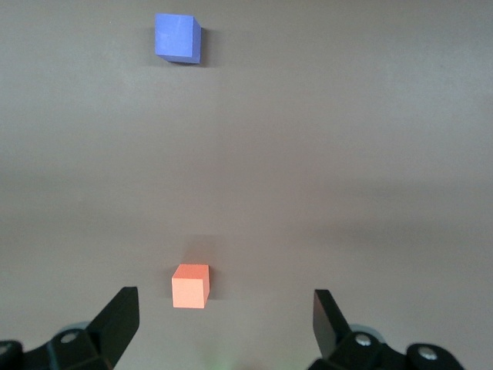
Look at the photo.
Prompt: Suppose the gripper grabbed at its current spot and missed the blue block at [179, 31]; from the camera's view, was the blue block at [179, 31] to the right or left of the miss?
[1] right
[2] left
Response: 2

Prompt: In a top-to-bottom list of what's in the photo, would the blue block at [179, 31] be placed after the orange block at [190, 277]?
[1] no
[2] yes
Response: 1

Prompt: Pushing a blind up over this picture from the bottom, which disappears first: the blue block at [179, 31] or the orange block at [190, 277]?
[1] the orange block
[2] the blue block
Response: 1

